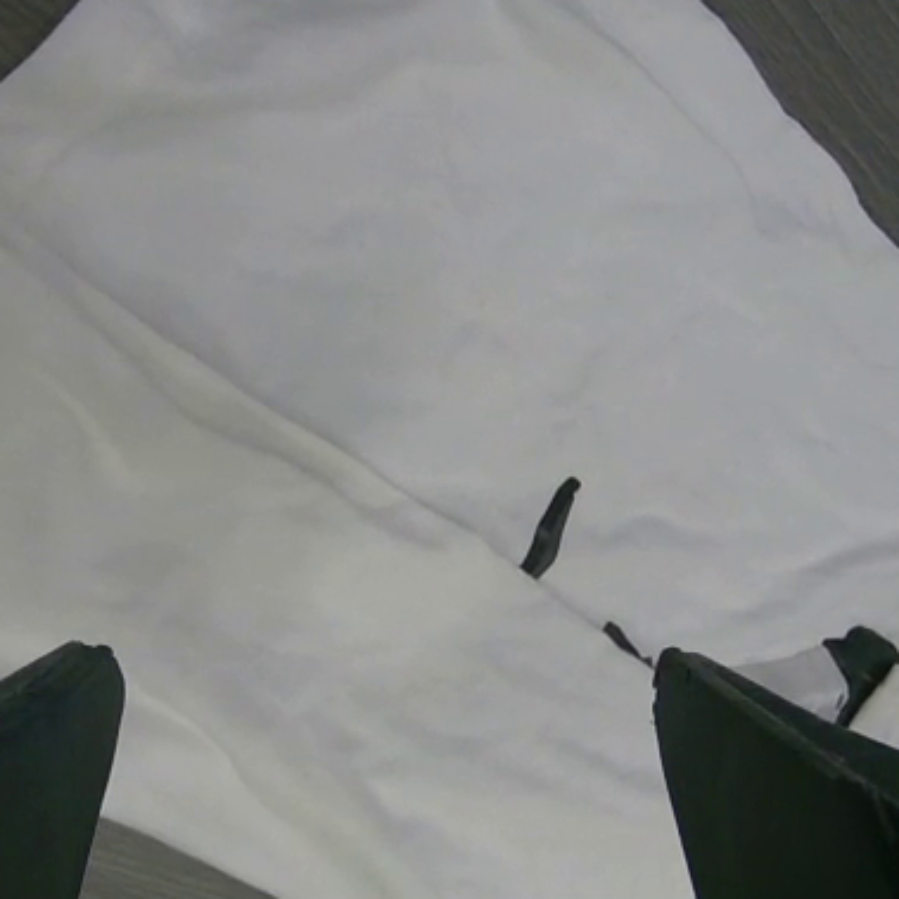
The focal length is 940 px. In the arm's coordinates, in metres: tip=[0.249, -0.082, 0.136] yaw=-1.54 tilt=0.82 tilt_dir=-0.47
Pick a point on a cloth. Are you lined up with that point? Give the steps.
Cloth: pixel (217, 368)
Where the gripper would land if lowered vertically: (183, 554)
Offset right in the picture ≈ 0.011 m
Offset up in the picture ≈ 0.050 m
Picture right, in the arm's axes = (cos(yaw), sin(yaw)) = (cos(-1.54), sin(-1.54)) = (0.031, -1.000)
Picture up, in the arm's axes = (-sin(yaw), cos(yaw)) = (1.000, 0.031)
Move = offset right × picture right + offset up × picture up = 0.011 × (0.031, -1.000) + 0.050 × (1.000, 0.031) = (0.050, -0.009) m
Goal = tip + move = (0.249, -0.082) + (0.050, -0.009) = (0.299, -0.091) m
Distance to move = √(0.050² + (-0.009)²) = 0.051 m
Lined up (within 0.02 m)? 0.051 ≥ 0.02, so no
